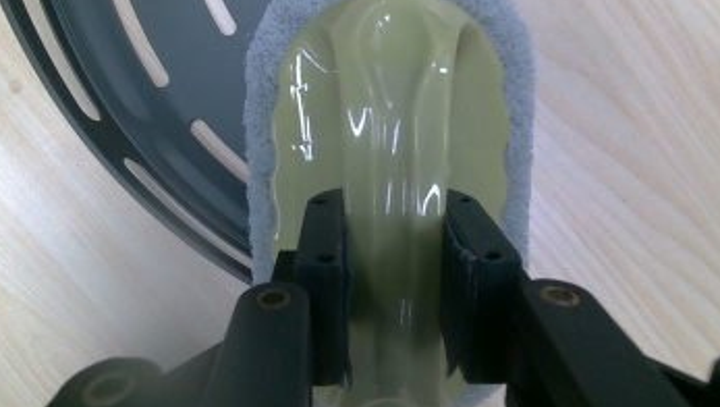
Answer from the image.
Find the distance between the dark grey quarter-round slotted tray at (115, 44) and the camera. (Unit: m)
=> 0.207 m
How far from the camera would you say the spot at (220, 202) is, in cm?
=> 21.8 cm
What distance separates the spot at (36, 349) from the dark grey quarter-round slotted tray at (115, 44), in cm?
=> 15.9 cm
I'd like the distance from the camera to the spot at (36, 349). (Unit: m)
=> 0.225 m
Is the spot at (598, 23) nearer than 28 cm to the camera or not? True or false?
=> True
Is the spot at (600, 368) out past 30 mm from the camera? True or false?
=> True
